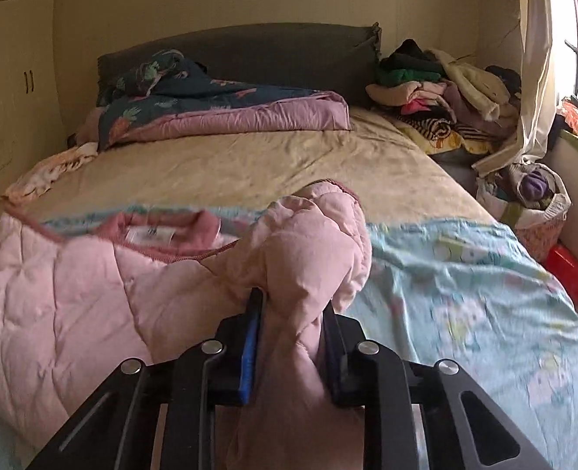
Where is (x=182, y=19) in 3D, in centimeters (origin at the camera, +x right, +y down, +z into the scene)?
(-81.0, -162.5, 141.3)

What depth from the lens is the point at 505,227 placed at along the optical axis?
444 millimetres

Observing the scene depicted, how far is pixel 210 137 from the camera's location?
39.05 inches

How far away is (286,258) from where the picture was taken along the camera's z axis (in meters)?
0.10

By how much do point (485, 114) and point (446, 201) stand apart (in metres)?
0.97

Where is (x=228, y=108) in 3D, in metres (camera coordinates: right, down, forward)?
(-0.258, -0.542, 1.036)

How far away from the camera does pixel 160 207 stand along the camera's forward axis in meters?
0.47

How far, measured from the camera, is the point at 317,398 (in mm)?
68

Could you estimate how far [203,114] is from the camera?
1001 mm

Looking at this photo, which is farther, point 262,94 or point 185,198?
point 262,94

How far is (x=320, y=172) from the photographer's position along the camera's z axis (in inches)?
26.18

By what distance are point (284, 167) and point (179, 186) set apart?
27.6cm

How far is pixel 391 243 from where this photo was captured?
39.8 cm

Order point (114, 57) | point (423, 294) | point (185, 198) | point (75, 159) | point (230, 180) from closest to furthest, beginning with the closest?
point (423, 294) → point (185, 198) → point (230, 180) → point (75, 159) → point (114, 57)

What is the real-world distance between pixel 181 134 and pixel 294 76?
939 mm

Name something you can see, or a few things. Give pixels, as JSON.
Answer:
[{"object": "jacket", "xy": [73, 292]}, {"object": "bag", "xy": [540, 192]}]

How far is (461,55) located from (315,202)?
244.3 cm

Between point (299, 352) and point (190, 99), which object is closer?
point (299, 352)
